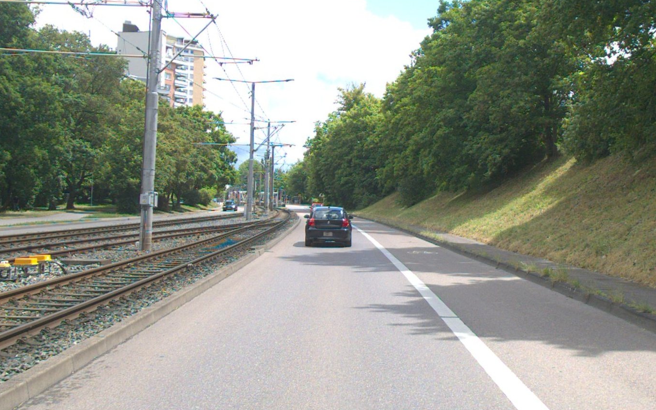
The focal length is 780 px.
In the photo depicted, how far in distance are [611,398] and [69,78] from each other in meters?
73.3

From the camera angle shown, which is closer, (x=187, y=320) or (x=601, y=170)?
(x=187, y=320)

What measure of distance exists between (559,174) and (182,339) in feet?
104

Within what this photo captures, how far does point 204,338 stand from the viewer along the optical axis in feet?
29.5

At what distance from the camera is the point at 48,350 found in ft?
25.9

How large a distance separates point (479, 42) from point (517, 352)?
45.2m

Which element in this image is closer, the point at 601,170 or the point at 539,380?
the point at 539,380

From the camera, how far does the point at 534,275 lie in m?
15.8

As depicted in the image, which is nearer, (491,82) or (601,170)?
(601,170)

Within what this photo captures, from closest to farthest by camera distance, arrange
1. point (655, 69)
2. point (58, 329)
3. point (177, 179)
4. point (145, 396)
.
1. point (145, 396)
2. point (58, 329)
3. point (655, 69)
4. point (177, 179)

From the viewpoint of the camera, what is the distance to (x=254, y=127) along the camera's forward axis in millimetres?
63311

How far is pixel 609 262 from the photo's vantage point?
1615cm

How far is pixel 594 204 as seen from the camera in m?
24.2

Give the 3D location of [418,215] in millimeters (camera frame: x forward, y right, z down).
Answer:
(57996, 6747, 773)

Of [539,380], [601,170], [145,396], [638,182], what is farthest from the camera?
[601,170]

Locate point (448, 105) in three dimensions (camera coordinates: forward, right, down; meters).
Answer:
(54.21, 8.46, -6.70)

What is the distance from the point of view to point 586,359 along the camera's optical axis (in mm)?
7713

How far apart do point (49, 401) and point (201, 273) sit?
410 inches

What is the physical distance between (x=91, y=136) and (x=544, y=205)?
5591 cm

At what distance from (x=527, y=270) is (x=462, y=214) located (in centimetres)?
2835

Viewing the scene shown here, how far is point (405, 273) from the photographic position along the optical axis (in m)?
17.5

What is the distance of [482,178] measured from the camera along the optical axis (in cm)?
4911

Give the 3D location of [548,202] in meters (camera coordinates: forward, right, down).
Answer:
(30.63, 8.83, -0.08)
